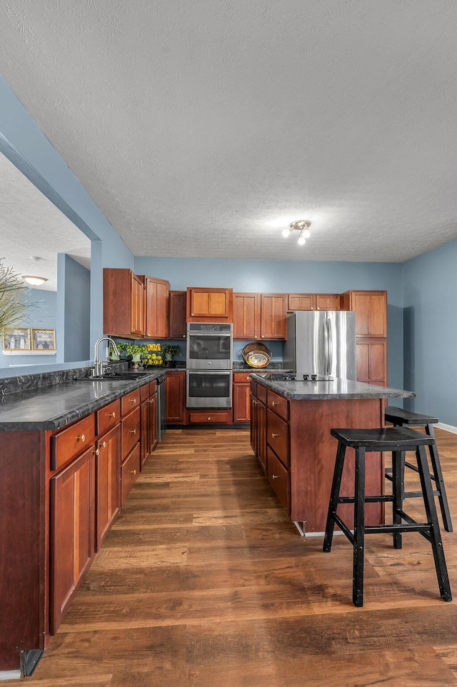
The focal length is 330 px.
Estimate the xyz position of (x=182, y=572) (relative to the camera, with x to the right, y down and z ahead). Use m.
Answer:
(-0.24, 1.20, 1.71)

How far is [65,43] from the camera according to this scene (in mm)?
1633

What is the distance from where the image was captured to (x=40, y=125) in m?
2.22

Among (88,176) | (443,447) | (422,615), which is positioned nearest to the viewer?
(422,615)

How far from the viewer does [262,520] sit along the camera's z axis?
7.38 feet

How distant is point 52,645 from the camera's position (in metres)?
1.28

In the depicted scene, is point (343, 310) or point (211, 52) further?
point (343, 310)

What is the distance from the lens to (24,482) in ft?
3.76

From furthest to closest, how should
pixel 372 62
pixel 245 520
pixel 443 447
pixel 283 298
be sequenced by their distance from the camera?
pixel 283 298
pixel 443 447
pixel 245 520
pixel 372 62

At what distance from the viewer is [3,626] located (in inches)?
44.9

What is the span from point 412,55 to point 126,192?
2462 mm

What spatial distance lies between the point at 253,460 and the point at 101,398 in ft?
7.28

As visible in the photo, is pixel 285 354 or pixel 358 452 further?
pixel 285 354

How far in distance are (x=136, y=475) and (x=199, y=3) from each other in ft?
9.87

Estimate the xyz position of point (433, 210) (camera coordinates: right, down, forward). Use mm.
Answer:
(2270, -1472, 3619)

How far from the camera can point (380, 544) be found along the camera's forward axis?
6.54 feet

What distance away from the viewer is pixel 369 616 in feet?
4.67

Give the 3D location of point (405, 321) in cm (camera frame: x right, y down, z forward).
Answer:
(312, -38, 578)

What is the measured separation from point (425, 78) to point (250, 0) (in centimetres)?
110

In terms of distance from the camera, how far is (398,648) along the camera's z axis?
1.27 metres

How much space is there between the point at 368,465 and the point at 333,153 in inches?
90.8

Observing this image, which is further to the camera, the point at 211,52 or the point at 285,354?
the point at 285,354

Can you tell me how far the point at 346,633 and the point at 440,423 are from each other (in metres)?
4.41
